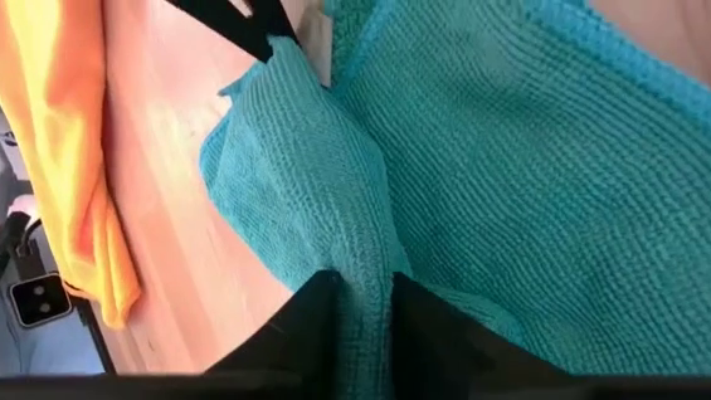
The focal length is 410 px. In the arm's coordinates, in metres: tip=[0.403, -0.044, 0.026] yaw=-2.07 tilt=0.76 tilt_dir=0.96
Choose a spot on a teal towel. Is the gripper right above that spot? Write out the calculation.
Teal towel: pixel (501, 167)
Spot straight below the gripper: (419, 268)
Offset right in the picture ≈ 0.022 m
Offset up in the picture ≈ 0.033 m
Picture right, in the arm's axes = (cos(yaw), sin(yaw)) = (cos(-2.07), sin(-2.07)) = (-0.479, -0.878)
Picture up, in the arm's axes = (-sin(yaw), cos(yaw)) = (0.878, -0.479)
Move = offset right × picture right + offset up × picture up = 0.022 × (-0.479, -0.878) + 0.033 × (0.878, -0.479) = (0.018, -0.035) m
Target = tip + move = (0.403, -0.044) + (0.018, -0.035) = (0.421, -0.079) m
Length of the move = √(0.018² + (-0.035)²) = 0.039 m
Lined up (within 0.02 m)? 0.039 ≥ 0.02, so no
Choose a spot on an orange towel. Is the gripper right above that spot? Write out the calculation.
Orange towel: pixel (38, 37)
Spot straight below the gripper: (419, 268)
Offset right in the picture ≈ -0.245 m
Offset up in the picture ≈ 0.090 m
Picture right, in the arm's axes = (cos(yaw), sin(yaw)) = (cos(-2.07), sin(-2.07)) = (-0.479, -0.878)
Picture up, in the arm's axes = (-sin(yaw), cos(yaw)) = (0.878, -0.479)
Move = offset right × picture right + offset up × picture up = -0.245 × (-0.479, -0.878) + 0.090 × (0.878, -0.479) = (0.196, 0.172) m
Target = tip + move = (0.403, -0.044) + (0.196, 0.172) = (0.599, 0.128) m
Length of the move = √(0.196² + 0.172²) = 0.261 m
Lined up (within 0.02 m)? 0.261 ≥ 0.02, so no
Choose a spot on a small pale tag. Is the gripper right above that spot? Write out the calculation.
Small pale tag: pixel (315, 33)
Spot straight below the gripper: (419, 268)
Offset right in the picture ≈ -0.045 m
Offset up in the picture ≈ 0.072 m
Picture right, in the arm's axes = (cos(yaw), sin(yaw)) = (cos(-2.07), sin(-2.07)) = (-0.479, -0.878)
Picture up, in the arm's axes = (-sin(yaw), cos(yaw)) = (0.878, -0.479)
Move = offset right × picture right + offset up × picture up = -0.045 × (-0.479, -0.878) + 0.072 × (0.878, -0.479) = (0.085, 0.005) m
Target = tip + move = (0.403, -0.044) + (0.085, 0.005) = (0.488, -0.039) m
Length of the move = √(0.085² + 0.005²) = 0.085 m
Lined up (within 0.02 m)? 0.085 ≥ 0.02, so no
